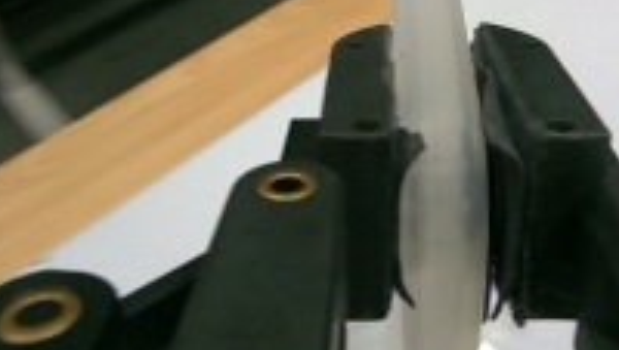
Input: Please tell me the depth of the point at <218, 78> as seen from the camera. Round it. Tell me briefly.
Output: Estimated at 0.38 m.
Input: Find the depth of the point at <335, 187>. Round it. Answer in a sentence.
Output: The point at <335, 187> sits about 0.08 m away.
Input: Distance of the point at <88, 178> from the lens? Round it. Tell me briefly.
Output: Around 0.33 m.
